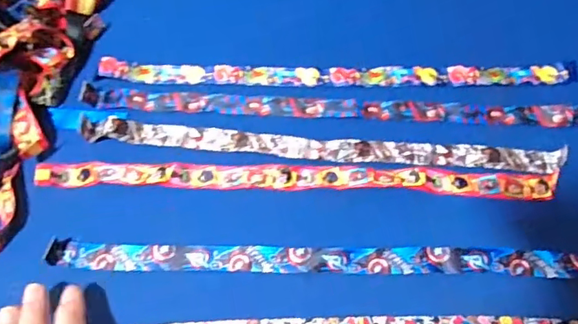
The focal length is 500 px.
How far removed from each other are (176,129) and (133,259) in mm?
118

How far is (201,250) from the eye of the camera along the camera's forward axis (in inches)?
15.84

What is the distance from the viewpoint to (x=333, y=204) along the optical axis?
41.8 cm

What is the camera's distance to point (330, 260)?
39.4 centimetres

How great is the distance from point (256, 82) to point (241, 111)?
3.3cm

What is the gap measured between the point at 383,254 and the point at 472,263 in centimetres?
6.8

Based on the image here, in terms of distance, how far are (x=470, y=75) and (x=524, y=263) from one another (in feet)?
0.565

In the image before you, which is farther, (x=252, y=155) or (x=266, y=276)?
(x=252, y=155)

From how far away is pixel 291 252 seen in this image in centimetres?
39.8

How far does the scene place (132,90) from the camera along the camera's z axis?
18.23 inches

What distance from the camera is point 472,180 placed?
0.417 m

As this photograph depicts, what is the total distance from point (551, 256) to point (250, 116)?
26.9cm

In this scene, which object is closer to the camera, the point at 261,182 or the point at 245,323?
the point at 245,323

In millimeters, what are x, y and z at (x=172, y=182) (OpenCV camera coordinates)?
(-98, 17, 424)

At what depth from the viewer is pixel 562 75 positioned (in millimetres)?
451

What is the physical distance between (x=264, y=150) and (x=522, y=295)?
0.757 feet

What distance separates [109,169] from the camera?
1.418 feet

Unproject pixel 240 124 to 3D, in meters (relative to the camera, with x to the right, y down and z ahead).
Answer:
(-0.043, -0.033, 0.446)

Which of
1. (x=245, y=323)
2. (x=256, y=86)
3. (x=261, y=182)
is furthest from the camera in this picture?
(x=256, y=86)

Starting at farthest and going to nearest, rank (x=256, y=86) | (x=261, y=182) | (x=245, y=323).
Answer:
1. (x=256, y=86)
2. (x=261, y=182)
3. (x=245, y=323)

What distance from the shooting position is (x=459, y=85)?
457 mm

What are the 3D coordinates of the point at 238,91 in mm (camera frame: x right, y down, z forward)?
(-46, -65, 461)
